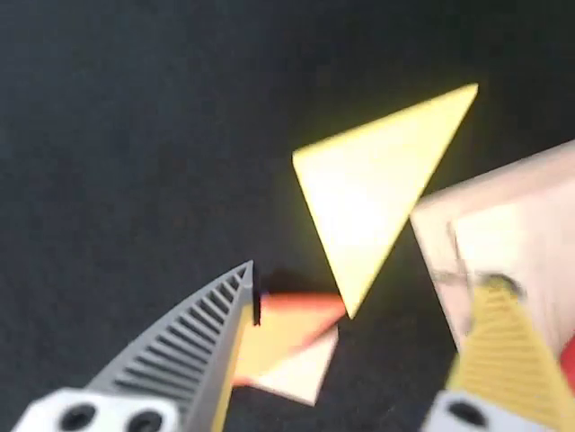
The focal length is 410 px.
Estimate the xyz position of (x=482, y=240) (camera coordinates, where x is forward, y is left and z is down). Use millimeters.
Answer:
(151, -75, 11)

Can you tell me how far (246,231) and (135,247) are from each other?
4.7 cm

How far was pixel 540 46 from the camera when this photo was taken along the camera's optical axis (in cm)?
13.3

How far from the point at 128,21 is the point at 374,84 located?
90 millimetres

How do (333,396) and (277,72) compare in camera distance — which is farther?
(333,396)

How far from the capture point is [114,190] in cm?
16.3

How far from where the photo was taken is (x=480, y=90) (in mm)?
140

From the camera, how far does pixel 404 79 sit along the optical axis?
14.1 cm

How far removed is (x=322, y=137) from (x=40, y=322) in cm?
14.7

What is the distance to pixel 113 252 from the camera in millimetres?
170

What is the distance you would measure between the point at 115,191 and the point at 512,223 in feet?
0.493

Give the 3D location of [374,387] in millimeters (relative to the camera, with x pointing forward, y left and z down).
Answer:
(178, -42, 76)

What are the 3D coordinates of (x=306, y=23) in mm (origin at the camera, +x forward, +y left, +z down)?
(141, -10, -65)

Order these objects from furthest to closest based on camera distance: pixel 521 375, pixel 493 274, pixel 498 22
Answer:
1. pixel 493 274
2. pixel 498 22
3. pixel 521 375

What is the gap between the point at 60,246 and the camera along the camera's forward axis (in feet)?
0.561

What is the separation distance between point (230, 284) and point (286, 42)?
0.086 metres

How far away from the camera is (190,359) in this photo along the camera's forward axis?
90mm

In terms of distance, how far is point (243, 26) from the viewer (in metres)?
0.143

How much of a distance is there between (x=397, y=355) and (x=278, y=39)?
0.440 ft

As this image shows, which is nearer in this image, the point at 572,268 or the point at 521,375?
the point at 521,375

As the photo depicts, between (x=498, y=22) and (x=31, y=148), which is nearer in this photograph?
(x=498, y=22)

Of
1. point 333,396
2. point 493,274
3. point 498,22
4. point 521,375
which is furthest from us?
point 333,396

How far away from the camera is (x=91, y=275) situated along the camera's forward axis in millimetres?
174
